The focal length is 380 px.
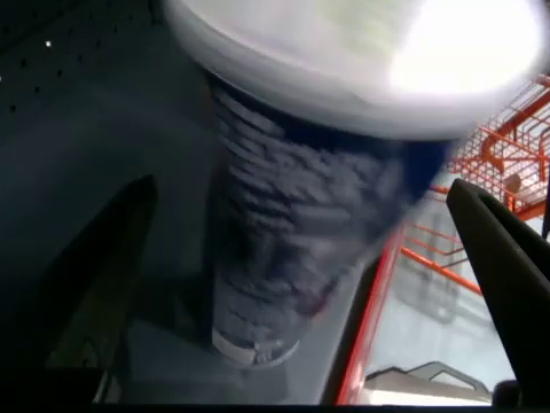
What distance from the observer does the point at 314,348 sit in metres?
0.21

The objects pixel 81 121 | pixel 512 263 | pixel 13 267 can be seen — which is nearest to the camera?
pixel 512 263

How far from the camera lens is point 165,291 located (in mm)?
218

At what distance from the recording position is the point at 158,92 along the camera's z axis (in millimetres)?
308

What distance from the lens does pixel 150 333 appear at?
20.3 cm

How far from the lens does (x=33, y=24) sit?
260mm

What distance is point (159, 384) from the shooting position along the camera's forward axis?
190mm

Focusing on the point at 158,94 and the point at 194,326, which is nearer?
the point at 194,326

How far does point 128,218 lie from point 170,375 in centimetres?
12.8

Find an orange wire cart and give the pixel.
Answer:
(526, 161)

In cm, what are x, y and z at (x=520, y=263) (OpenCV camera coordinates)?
(5.8, 1.3, 8.8)

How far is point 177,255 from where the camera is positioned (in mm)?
231

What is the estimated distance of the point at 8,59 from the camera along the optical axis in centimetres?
25.1

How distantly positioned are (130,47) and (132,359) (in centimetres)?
26.6

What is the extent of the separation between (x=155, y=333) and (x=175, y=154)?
0.13 metres

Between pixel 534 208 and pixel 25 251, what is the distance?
1040 millimetres

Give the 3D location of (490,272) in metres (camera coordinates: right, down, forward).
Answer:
(0.057, 0.017, 0.100)

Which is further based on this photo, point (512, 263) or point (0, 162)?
point (0, 162)
